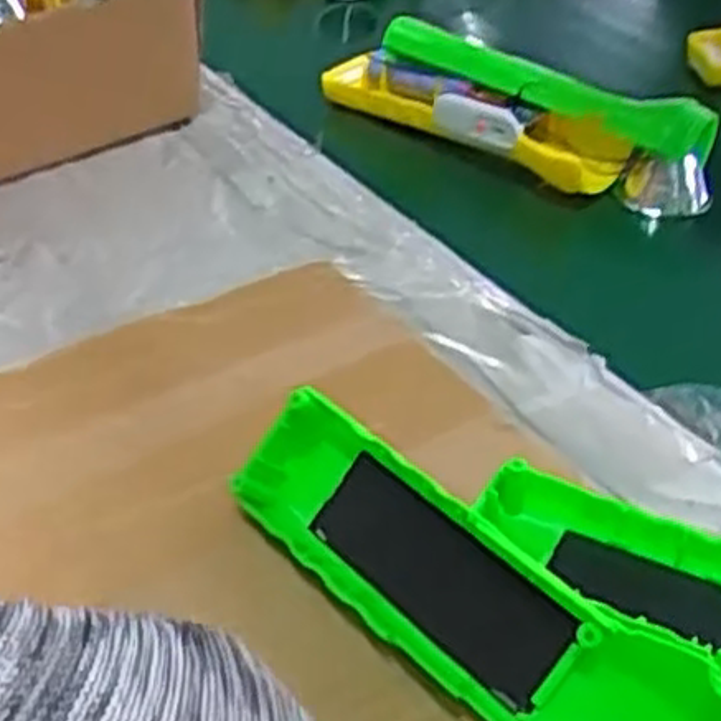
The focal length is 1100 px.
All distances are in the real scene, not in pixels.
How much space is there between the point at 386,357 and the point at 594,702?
17.0 cm

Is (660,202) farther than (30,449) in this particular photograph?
Yes

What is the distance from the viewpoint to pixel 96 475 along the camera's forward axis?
1.167ft

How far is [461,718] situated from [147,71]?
0.346 m

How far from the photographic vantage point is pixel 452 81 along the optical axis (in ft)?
1.756

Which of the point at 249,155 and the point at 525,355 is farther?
the point at 249,155

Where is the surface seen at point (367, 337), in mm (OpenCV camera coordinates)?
(2, -8, 417)

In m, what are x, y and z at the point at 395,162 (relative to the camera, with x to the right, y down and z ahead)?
(0.018, -0.101, 0.577)

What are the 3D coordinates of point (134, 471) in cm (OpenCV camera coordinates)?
(-7.4, 3.6, 35.7)

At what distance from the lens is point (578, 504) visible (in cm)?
33.0

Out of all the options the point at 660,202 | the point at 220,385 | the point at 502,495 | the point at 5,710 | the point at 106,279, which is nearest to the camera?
the point at 5,710

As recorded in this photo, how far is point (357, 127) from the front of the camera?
0.583m

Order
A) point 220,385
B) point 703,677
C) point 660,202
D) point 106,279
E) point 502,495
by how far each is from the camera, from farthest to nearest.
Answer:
point 660,202 > point 106,279 > point 220,385 > point 502,495 > point 703,677

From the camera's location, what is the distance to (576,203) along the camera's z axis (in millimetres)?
517

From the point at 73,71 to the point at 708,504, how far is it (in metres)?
0.331

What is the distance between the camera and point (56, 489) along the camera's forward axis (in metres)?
0.352

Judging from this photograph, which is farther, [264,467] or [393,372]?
[393,372]

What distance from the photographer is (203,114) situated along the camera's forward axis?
0.563m

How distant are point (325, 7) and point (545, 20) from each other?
195 mm

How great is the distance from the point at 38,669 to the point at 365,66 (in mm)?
451

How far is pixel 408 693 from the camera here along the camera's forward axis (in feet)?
0.953

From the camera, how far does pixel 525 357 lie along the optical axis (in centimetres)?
41.3
